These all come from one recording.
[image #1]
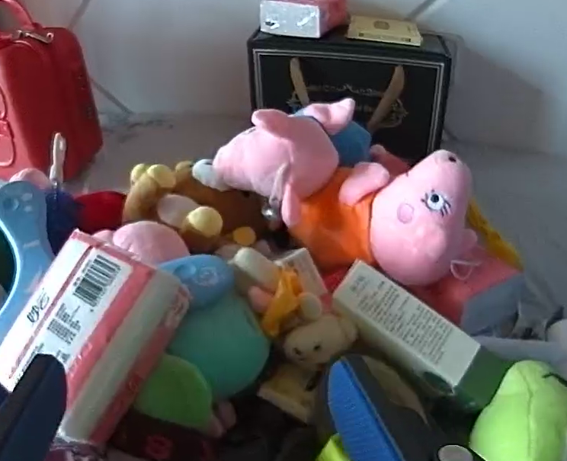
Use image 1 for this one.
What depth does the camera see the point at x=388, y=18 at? Roughly 65.6 cm.
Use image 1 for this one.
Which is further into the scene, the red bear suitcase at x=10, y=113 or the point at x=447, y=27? The point at x=447, y=27.
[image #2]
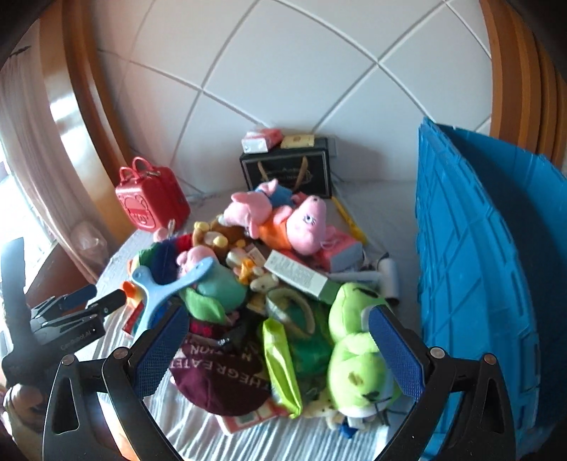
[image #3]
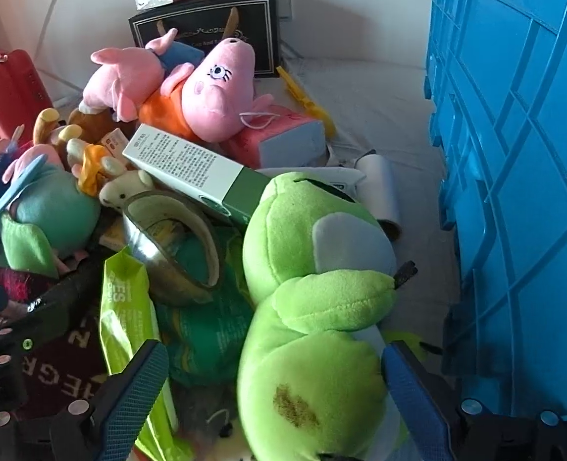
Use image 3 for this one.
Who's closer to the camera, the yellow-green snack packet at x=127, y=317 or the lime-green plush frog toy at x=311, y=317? The lime-green plush frog toy.
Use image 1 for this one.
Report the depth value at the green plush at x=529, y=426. Roughly 23.6 cm.
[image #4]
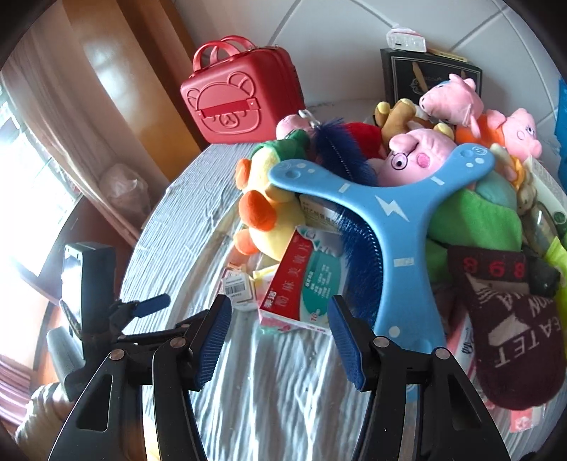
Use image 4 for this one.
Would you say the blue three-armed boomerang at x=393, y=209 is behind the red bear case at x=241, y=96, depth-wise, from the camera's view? Nope.
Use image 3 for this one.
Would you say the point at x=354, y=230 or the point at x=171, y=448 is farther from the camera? The point at x=354, y=230.
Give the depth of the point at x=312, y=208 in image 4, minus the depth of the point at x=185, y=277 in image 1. -6.3 cm.
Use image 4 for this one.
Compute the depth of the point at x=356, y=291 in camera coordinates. Roughly 18.0 cm.
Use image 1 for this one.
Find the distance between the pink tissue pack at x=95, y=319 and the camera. Roughly 25.0 cm.
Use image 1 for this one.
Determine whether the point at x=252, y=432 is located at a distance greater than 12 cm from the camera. Yep.
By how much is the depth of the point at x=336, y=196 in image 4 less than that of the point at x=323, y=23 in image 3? 35.3 cm.
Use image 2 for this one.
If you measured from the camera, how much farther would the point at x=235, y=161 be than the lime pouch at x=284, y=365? Roughly 53.1 cm.
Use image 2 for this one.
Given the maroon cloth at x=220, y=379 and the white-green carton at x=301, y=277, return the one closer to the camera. The maroon cloth.
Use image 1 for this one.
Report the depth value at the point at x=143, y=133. Roughly 77.2 cm.
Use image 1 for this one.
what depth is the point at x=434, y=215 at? Roughly 37.5 cm.
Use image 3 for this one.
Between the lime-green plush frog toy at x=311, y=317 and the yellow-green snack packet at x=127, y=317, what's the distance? Roughly 11.1 cm.
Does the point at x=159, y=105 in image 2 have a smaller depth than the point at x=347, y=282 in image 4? Nope.
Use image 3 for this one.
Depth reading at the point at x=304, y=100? Roughly 42.3 cm.
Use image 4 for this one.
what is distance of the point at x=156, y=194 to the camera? Roughly 117.9 cm.
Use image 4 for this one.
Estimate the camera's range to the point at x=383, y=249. Roughly 14.7 cm.
